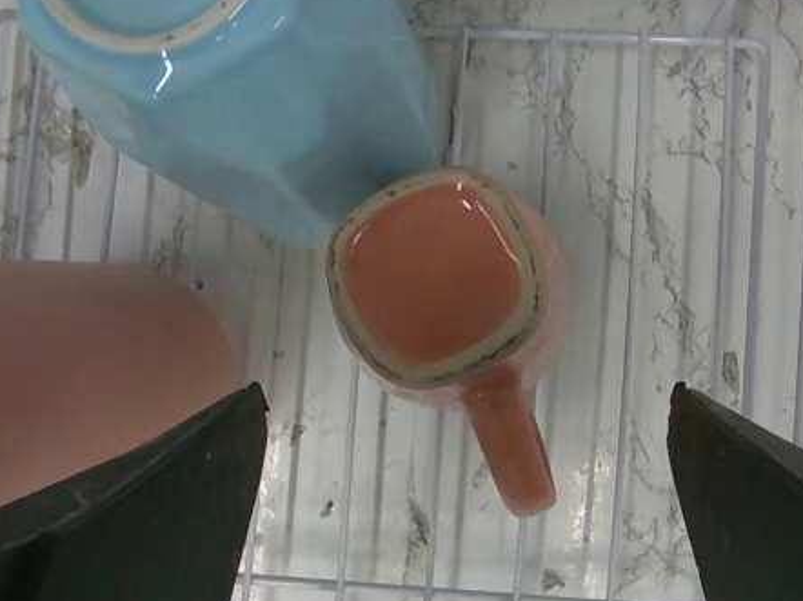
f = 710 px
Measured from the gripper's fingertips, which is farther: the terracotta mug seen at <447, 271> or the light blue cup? the light blue cup
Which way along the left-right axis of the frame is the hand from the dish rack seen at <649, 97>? left
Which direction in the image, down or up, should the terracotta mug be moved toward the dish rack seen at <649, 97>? up
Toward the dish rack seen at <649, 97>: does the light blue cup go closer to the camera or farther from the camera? farther
